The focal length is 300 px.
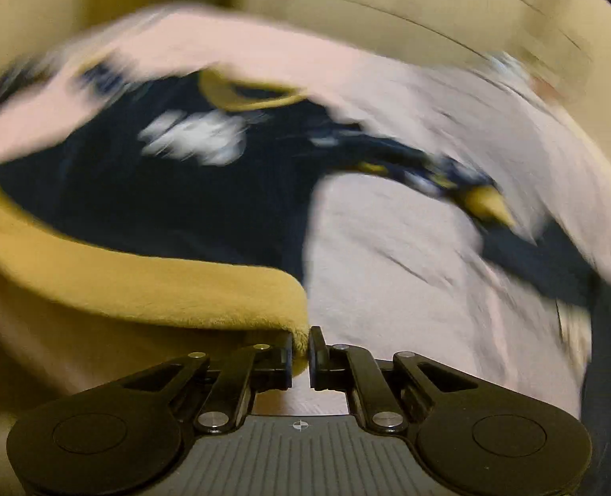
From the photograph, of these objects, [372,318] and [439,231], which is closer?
[372,318]

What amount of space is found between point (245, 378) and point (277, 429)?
0.076 ft

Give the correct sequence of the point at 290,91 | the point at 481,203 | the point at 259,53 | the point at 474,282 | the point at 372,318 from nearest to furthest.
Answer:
1. the point at 372,318
2. the point at 474,282
3. the point at 481,203
4. the point at 290,91
5. the point at 259,53

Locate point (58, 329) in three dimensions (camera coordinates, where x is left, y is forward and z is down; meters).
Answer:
(0.187, 0.164, 0.058)

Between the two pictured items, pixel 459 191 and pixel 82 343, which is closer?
pixel 82 343

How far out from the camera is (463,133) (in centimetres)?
58.8

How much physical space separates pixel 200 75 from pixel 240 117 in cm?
20.1

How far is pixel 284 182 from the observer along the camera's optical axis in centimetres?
33.3

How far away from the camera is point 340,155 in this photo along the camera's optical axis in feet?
1.301

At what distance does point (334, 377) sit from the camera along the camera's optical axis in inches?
3.55

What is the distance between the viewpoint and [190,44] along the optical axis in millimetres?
624

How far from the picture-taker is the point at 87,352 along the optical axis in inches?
6.48

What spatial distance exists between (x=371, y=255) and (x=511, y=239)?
26.4 centimetres

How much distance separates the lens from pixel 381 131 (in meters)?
0.490

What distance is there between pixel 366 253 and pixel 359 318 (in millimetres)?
74

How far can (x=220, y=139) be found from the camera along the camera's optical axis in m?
0.358

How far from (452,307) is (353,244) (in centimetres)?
12.4

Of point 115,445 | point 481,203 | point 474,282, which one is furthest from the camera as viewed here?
point 481,203

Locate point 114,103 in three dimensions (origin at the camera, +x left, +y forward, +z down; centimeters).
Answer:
(31.0, 38.1, -24.4)

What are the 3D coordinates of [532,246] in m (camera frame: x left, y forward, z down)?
(-0.366, 0.385, -0.009)

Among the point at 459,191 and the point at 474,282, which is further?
the point at 459,191

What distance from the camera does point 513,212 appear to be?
0.447m

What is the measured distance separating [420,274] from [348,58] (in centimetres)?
73.6
